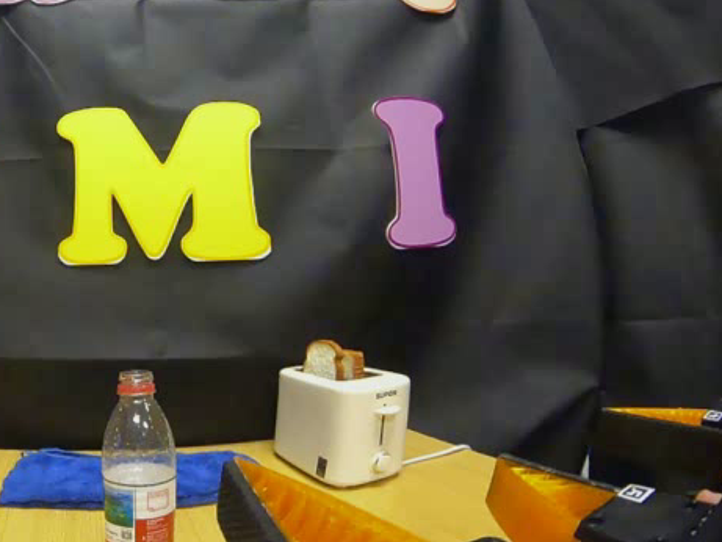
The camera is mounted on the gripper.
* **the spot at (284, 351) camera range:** 749 mm
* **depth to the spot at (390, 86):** 858 mm
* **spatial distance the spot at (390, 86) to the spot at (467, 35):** 224 mm
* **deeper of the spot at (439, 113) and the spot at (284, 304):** the spot at (439, 113)
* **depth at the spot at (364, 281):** 810 mm
